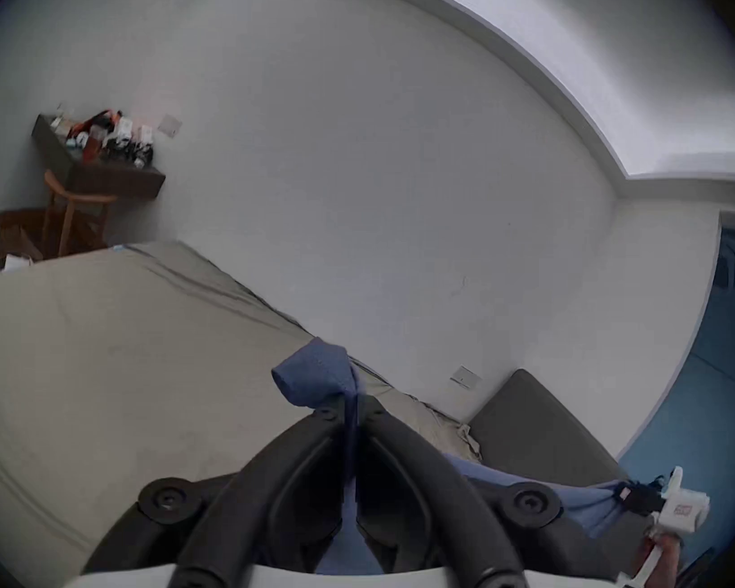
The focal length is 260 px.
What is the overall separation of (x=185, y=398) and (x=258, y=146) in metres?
1.084

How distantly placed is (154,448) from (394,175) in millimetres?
1247

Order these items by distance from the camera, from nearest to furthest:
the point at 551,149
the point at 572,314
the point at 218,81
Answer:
the point at 218,81 < the point at 551,149 < the point at 572,314

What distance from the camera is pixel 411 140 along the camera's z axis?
1.023 m

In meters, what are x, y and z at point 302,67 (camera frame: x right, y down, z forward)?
(-0.299, -1.113, 0.898)

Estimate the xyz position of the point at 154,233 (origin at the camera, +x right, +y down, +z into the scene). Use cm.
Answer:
(-117.5, -33.3, 106.3)

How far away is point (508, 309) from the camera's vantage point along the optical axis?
4.061 feet

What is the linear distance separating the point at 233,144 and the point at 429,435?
1689mm

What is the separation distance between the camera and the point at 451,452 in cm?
102.8

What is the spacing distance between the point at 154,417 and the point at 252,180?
104.3 cm

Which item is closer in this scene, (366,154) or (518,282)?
(366,154)

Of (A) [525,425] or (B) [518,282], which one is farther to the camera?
(B) [518,282]

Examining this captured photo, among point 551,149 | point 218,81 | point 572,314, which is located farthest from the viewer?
point 572,314

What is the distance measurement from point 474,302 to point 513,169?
0.717 metres

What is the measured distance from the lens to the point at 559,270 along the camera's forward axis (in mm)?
1193

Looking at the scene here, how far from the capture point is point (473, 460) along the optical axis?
1.069 metres

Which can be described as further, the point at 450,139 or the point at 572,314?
the point at 572,314

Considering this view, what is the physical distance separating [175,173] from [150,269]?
626 mm

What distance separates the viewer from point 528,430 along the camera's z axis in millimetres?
977

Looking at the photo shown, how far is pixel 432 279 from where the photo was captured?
1184mm

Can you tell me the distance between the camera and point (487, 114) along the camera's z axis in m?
0.987

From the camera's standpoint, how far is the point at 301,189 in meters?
1.060

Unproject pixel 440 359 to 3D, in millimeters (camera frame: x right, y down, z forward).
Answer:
(387, 348, 1294)
